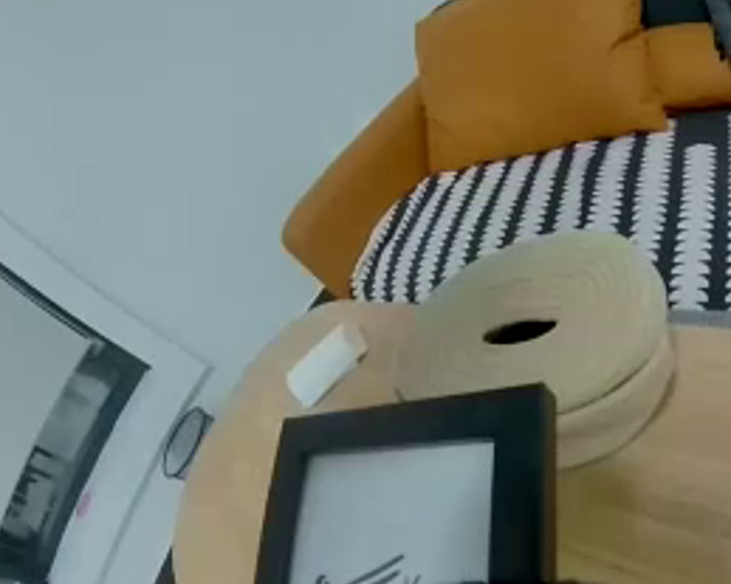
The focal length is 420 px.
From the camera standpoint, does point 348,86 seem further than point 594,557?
Yes

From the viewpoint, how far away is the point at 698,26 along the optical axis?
0.54 meters

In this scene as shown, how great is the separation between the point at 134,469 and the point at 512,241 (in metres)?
1.43

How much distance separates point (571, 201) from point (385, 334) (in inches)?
13.77

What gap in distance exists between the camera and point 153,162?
137.9cm

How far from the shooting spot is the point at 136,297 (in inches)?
54.78

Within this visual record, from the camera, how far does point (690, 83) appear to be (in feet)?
1.81

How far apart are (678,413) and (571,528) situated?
0.12m

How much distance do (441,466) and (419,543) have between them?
0.03 meters

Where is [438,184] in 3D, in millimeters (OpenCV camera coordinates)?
(154, -242, 954)

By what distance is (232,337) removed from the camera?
5.075 ft

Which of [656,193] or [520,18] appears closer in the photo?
[656,193]

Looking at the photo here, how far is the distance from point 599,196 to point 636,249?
382mm

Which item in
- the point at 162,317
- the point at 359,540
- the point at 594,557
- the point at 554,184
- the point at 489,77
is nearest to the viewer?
the point at 359,540

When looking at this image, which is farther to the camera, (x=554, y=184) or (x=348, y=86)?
(x=348, y=86)

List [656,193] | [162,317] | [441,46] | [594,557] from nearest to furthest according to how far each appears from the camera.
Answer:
[594,557], [656,193], [441,46], [162,317]

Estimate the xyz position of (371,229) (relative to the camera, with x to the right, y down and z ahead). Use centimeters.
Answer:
(1.0, -13.3, 94.8)

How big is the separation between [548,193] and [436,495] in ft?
2.12

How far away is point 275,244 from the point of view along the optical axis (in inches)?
63.12

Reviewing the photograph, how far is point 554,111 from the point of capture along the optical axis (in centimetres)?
70.3

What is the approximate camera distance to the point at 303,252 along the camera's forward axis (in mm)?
893

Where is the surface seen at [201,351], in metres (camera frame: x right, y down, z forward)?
(-0.563, 0.186, 1.498)

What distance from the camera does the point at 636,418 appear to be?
244 mm
